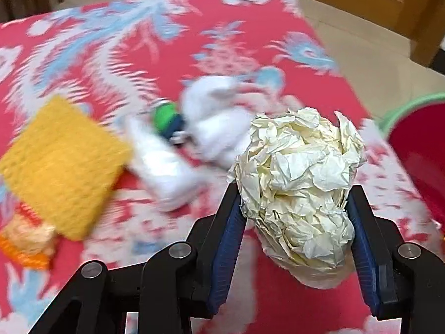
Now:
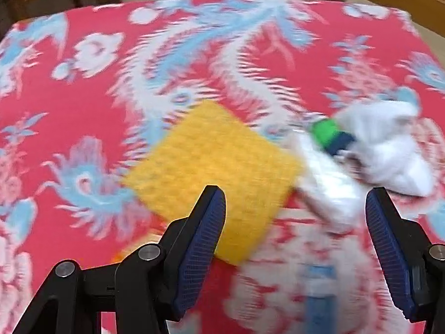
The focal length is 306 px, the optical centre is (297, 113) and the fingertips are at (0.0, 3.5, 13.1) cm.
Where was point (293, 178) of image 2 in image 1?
[124, 160]
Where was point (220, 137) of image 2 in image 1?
[63, 127]
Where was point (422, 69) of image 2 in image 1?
[296, 48]
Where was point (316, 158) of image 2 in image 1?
[144, 140]
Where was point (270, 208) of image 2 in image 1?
[100, 187]
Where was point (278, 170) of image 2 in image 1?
[106, 152]
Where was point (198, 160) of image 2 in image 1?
[46, 148]
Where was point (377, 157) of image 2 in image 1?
[202, 134]
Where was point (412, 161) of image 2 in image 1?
[243, 136]
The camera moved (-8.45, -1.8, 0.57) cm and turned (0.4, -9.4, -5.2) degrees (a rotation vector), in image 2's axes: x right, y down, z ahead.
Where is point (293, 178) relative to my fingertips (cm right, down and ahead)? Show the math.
Same point in image 1: (124, 160)
Lens distortion: too large to triangulate
Estimated depth ≈ 18.6 cm
Right of the camera = (x - centre x) × depth / focal length = (293 - 297) × 18.6 / 306 = -0.2 cm
Down from the camera = (y - centre y) × depth / focal length = (178 - 113) × 18.6 / 306 = 4.0 cm
Offset = (right, down, depth) - fingertips = (-0.2, 4.0, 18.6) - (0.0, 3.5, 13.1) = (-0.2, 0.5, 5.5) cm
Is that point where the fingertips would close? no
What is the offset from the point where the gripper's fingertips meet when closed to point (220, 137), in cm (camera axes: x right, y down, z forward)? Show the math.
Same point in image 1: (63, 127)
Lens distortion: too large to triangulate
Estimated depth ≈ 17.9 cm
Right of the camera = (x - centre x) × depth / focal length = (220 - 297) × 17.9 / 306 = -4.5 cm
Down from the camera = (y - centre y) × depth / focal length = (137 - 113) × 17.9 / 306 = 1.4 cm
Offset = (right, down, depth) - fingertips = (-4.5, 1.4, 17.9) - (0.0, 3.5, 13.1) = (-4.5, -2.1, 4.8) cm
Is that point where the fingertips would close? no
